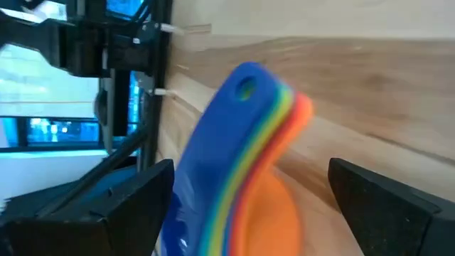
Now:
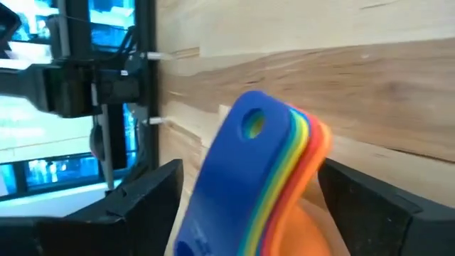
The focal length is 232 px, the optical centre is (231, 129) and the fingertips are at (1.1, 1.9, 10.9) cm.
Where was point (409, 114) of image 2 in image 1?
[385, 104]
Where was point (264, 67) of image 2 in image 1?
[267, 49]
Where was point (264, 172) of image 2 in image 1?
[245, 133]
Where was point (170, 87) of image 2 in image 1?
[178, 60]
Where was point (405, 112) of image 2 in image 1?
[382, 102]
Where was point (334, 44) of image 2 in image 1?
[332, 34]
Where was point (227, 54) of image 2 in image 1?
[235, 34]
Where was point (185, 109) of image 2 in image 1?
[190, 83]
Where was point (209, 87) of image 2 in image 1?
[215, 64]
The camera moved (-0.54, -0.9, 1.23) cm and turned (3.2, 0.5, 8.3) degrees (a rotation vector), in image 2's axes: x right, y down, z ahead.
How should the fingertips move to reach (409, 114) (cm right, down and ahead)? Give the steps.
In image 1: (385, 104)
Lens distortion: small
Corrected for the turn = (385, 104) rotated by (-3.2, -0.5, -8.3) degrees = (377, 96)
Parallax in x = 377 − 409 = -32 px
Pixels from centre = 377 − 231 = 146 px
Depth = (focal length × move right − pixels from centre × move ahead) / parallax = (232 × (-0.54) − 146 × 1.23) / (-32) = (-125.28 − 179.58) / (-32) = -304.86 / (-32) = 9.5 cm
Right of the camera = (x − centre x) × depth / focal length = (409 − 231) × 9.5 / 232 = 7.3 cm
Down from the camera = (y − centre y) × depth / focal length = (114 − 129) × 9.5 / 232 = -0.6 cm
From the fingertips = (right, down, depth) − fingertips = (7.3, -0.6, 9.5) − (1.1, 1.9, 10.9) = (6.2, -2.5, -1.4) cm
Would closing now pinch that exact spot? no
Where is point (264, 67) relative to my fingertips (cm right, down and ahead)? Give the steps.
In image 1: (267, 49)
Lens distortion: small
Corrected for the turn = (267, 49) rotated by (-3.2, -0.5, -8.3) degrees = (254, 59)
Parallax in x = 254 − 264 = -10 px
Pixels from centre = 254 − 231 = 23 px
Depth = (focal length × move right − pixels from centre × move ahead) / parallax = (232 × (-0.54) − 23 × 1.23) / (-10) = (-125.28 − 28.29) / (-10) = -153.57 / (-10) = 15.4 cm
Right of the camera = (x − centre x) × depth / focal length = (264 − 231) × 15.4 / 232 = 2.2 cm
Down from the camera = (y − centre y) × depth / focal length = (67 − 129) × 15.4 / 232 = -4.1 cm
From the fingertips = (right, down, depth) − fingertips = (2.2, -4.1, 15.4) − (1.1, 1.9, 10.9) = (1.1, -6.0, 4.5) cm
Would closing now pinch that exact spot? no
